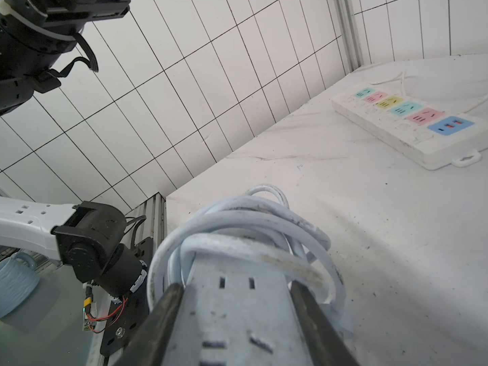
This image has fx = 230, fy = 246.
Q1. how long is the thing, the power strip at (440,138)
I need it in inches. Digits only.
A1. 10.8

